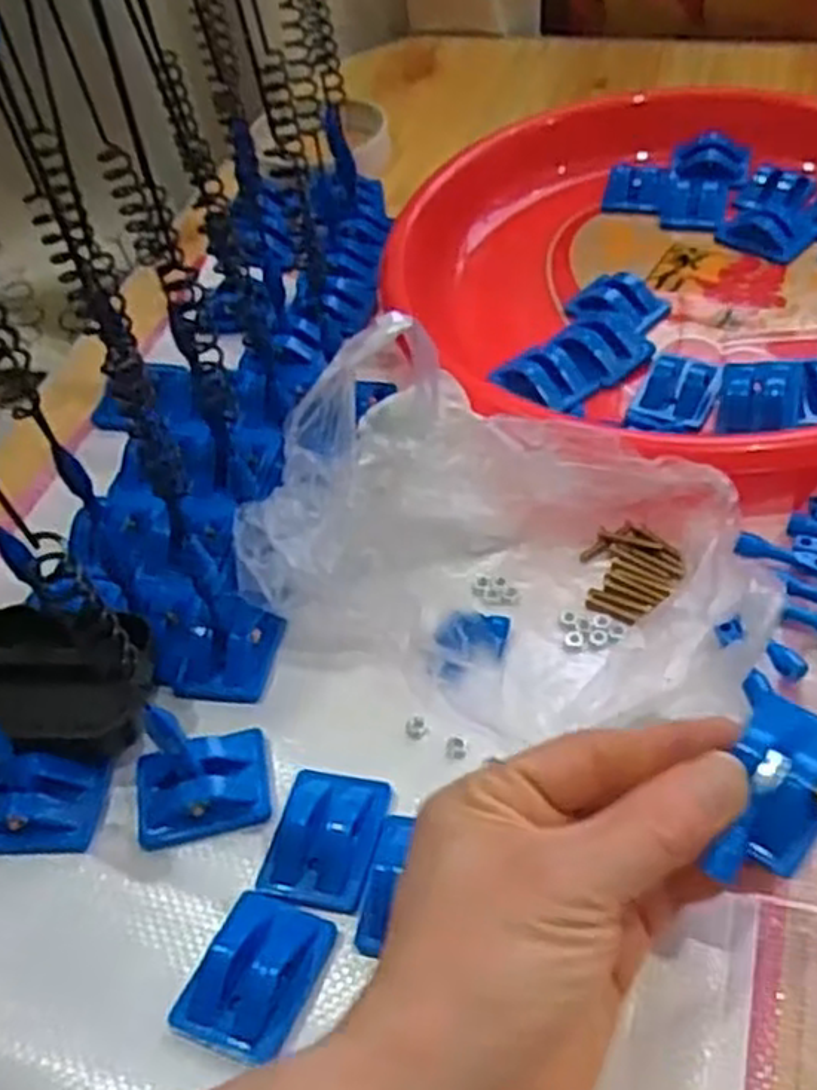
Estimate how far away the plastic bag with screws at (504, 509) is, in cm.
36.7
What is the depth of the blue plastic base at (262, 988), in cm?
30.1
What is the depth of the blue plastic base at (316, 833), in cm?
33.0
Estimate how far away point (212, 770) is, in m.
0.317
